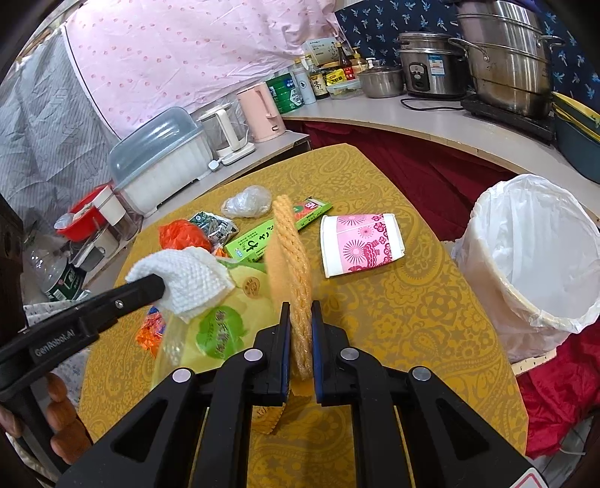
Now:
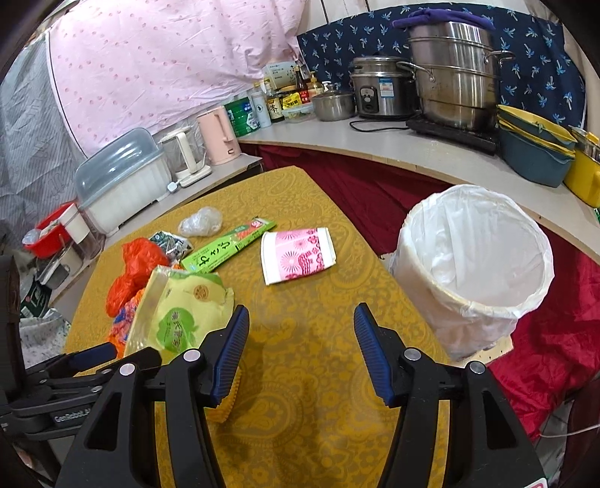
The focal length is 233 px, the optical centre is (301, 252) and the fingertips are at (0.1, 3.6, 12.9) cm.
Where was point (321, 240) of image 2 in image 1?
[388, 228]
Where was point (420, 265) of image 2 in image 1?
[493, 263]
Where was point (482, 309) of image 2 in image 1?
[550, 320]
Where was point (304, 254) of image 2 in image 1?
[371, 243]
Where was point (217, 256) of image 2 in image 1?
[266, 241]
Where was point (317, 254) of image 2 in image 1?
[384, 244]
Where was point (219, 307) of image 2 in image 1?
[272, 304]
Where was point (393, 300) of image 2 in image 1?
[464, 302]
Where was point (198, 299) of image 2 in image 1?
[248, 295]
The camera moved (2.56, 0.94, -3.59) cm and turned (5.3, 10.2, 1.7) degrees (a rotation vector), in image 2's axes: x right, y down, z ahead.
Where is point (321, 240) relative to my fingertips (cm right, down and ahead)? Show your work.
In image 1: (388, 228)
Lens distortion: too large to triangulate
Depth by eye ≈ 29.1 cm
Right of the camera = (x − centre x) × depth ÷ focal length = (321 − 301) × 29.1 ÷ 233 = 2.5 cm
Down from the camera = (y − centre y) × depth ÷ focal length = (240 − 252) × 29.1 ÷ 233 = -1.5 cm
Offset = (right, down, depth) − fingertips = (2.5, -1.5, 29.1) − (0.1, 3.6, 12.9) = (2.4, -5.1, 16.2) cm
Would closing now pinch that exact spot? no
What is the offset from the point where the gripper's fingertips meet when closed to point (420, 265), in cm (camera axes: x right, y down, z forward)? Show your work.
In image 1: (493, 263)
Lens distortion: too large to triangulate
Depth by eye ≈ 24.8 cm
Right of the camera ≈ 13.9 cm
Down from the camera ≈ 1.5 cm
Offset = (right, down, depth) − fingertips = (13.9, 1.5, 24.8) − (0.1, 3.6, 12.9) = (13.8, -2.1, 11.9) cm
Would closing now pinch that exact spot? no
